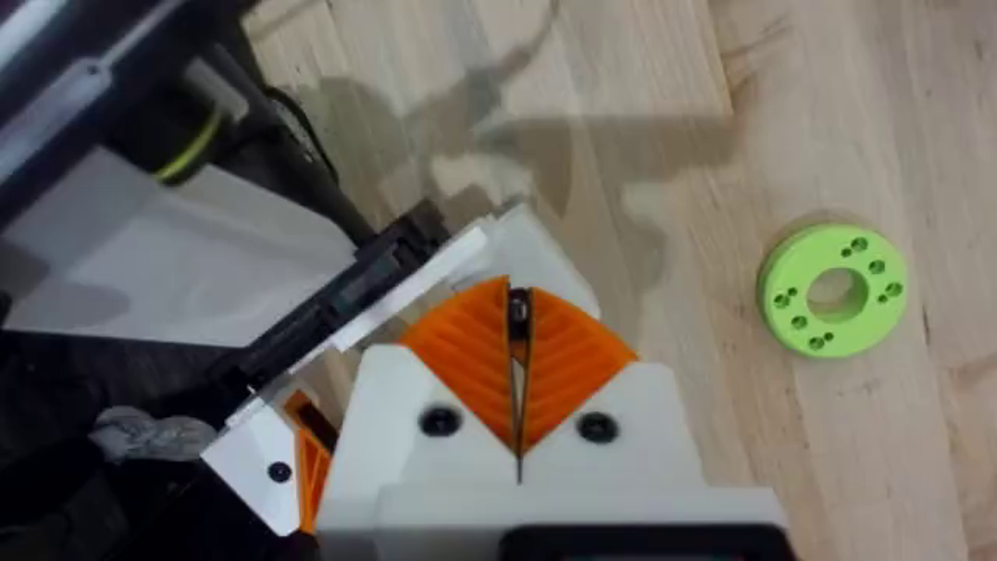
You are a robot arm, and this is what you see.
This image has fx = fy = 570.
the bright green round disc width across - 9.1 centimetres
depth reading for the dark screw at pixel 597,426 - 13.6 centimetres
